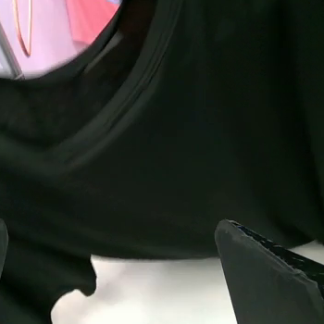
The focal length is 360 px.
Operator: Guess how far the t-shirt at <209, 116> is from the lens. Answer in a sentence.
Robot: It's about 24.6 centimeters away.
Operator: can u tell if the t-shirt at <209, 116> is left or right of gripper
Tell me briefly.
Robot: Right, that's it.
